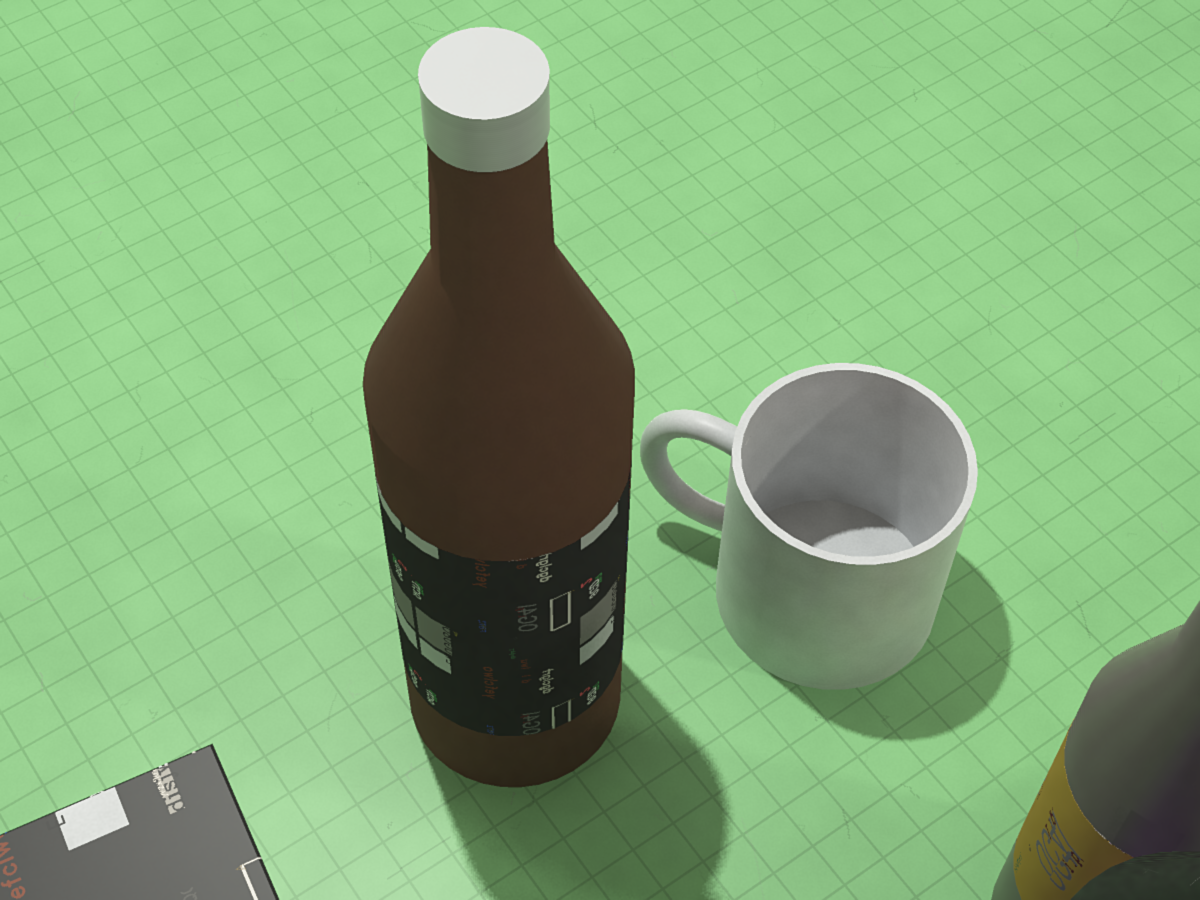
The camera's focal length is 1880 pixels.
1. Pixel (875, 545) and the bottle @ (502, 441): which of them is farther from the lens? Use a full sentence.
Seen from the camera, of pixel (875, 545) and the bottle @ (502, 441) the further one is pixel (875, 545).
2. Estimate depth: the mug @ (832, 494). Use a full sentence.
The depth at the mug @ (832, 494) is 716 mm.
3. Check which of pixel (71, 842) and pixel (600, 342) is farther from the camera. Use a full sentence.
Given pixel (71, 842) and pixel (600, 342), the farther one from the lens is pixel (600, 342).
4. Which one is less deep in the scene, pixel (1013, 837) or pixel (394, 502)? Use a full sentence.
Checking pixel (1013, 837) against pixel (394, 502), the one with less depth is pixel (394, 502).
5. From this vantage point, how far off is pixel (762, 849)? Use a full sentence.
Seen from the camera, pixel (762, 849) lies at a depth of 642 mm.
